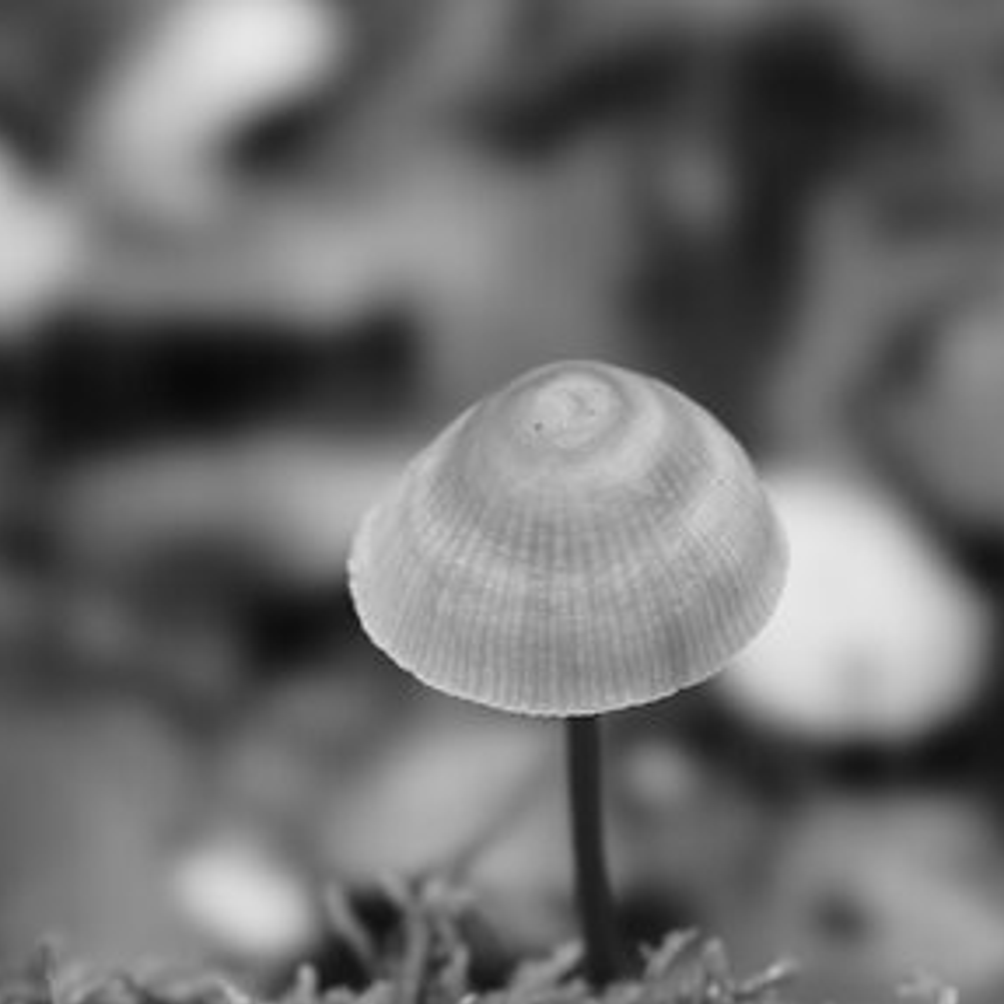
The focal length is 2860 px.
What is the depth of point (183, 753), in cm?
18.3
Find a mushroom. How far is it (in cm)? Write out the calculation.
Location: (571, 571)
Endpoints: (578, 362), (592, 977)
Apparent span = sqrt((592 - 578)**2 + (977 - 362)**2) = 615 px
Physical span ~ 2.9 cm
Depth = focal length * physical span / apparent span = 2860 * 2.9 / 615 = 13.5 cm
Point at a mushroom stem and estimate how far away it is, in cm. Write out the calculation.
Location: (589, 858)
Endpoints: (578, 718), (606, 981)
Apparent span = sqrt((606 - 578)**2 + (981 - 718)**2) = 264 px
Physical span ~ 1.4 cm
Depth = focal length * physical span / apparent span = 2860 * 1.4 / 264 = 15.2 cm
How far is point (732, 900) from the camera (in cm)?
17.2
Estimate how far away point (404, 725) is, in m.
0.184
